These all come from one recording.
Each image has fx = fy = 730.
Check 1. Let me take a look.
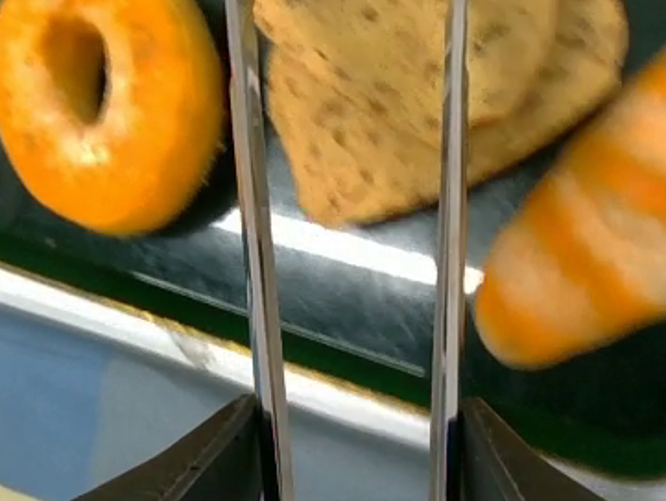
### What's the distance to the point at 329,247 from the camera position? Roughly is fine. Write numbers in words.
twenty-six centimetres

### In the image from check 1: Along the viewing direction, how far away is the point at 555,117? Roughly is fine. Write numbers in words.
twenty-two centimetres

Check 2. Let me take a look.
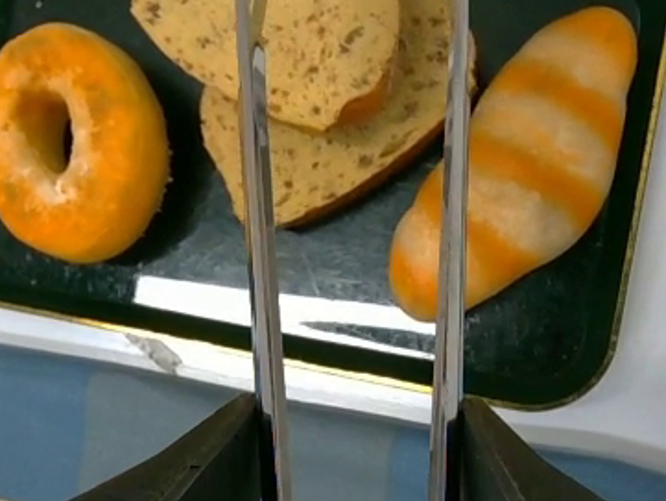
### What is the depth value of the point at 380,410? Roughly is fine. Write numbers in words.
twenty-nine centimetres

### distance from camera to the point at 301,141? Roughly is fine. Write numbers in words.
twenty-nine centimetres

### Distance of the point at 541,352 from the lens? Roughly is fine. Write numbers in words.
twenty-eight centimetres

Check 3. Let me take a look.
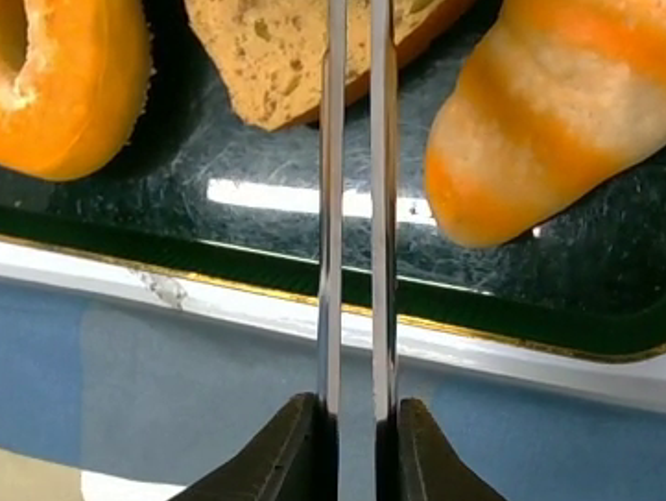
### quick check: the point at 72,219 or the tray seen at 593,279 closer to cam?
the tray seen at 593,279

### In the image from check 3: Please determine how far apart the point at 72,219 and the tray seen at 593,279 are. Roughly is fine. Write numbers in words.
nineteen centimetres

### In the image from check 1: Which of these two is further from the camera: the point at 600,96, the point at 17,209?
the point at 17,209

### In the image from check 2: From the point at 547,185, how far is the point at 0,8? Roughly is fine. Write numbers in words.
twenty-seven centimetres

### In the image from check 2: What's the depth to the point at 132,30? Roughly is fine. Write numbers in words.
thirty-four centimetres

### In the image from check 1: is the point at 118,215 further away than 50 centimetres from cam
nope

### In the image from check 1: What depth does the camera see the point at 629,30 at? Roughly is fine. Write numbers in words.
twenty-three centimetres

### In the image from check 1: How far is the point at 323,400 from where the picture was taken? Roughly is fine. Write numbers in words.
twenty-six centimetres

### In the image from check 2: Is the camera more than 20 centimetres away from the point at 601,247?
yep

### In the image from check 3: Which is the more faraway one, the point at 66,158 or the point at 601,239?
the point at 66,158

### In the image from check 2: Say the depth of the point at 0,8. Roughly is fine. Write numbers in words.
thirty-six centimetres

